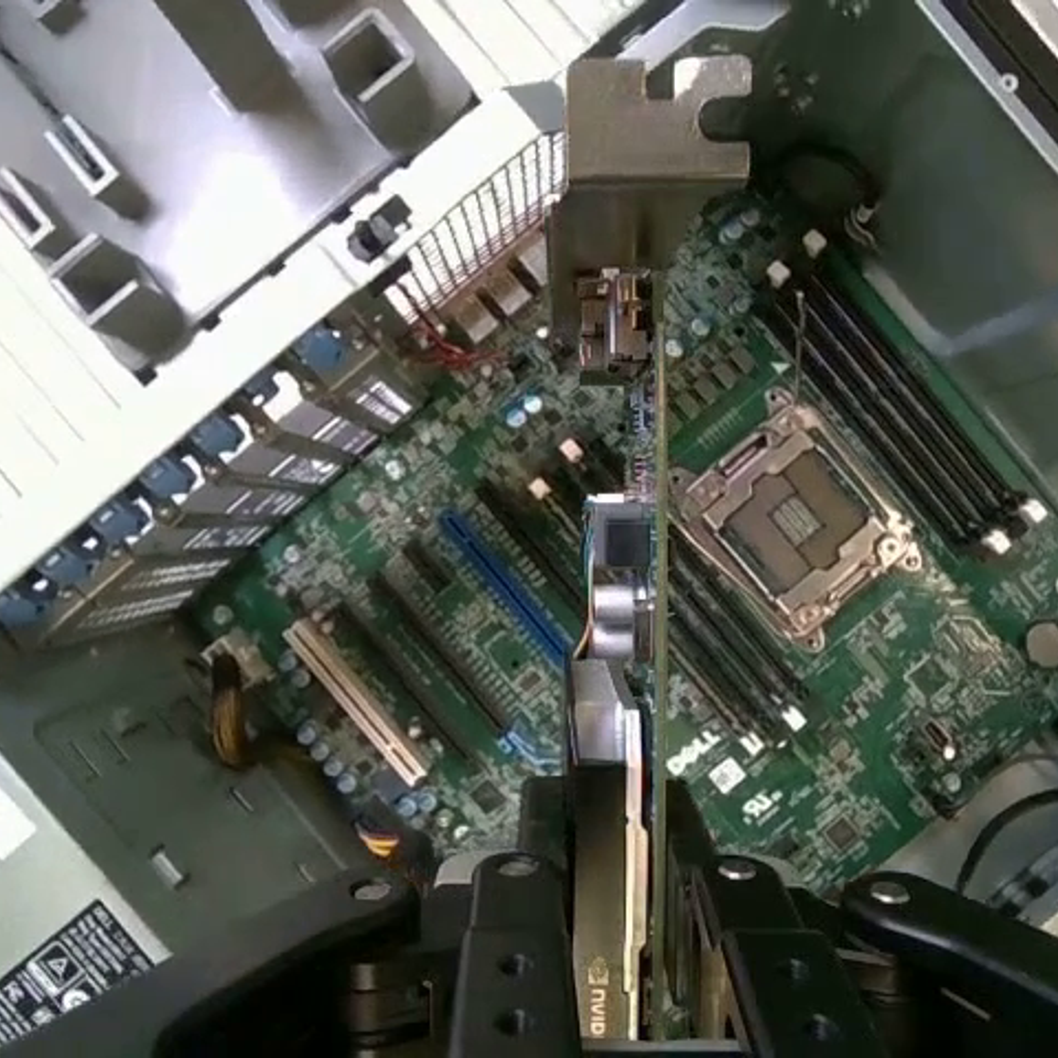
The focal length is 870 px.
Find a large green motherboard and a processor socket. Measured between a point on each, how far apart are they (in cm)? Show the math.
Large green motherboard: pixel (435, 560), depth ≈ 38.1 cm
Processor socket: pixel (792, 519), depth ≈ 37.9 cm
Offset across the image ≈ 15.6 cm
Depth offset = 38.1 - 37.9 = 0.2 cm
Distance = sqrt(offset across the image^2 + depth offset^2) = sqrt(15.6^2 + 0.2^2) = 15.6 cm
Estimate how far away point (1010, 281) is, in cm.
29.8
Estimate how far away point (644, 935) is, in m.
0.138
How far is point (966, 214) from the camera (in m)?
0.292
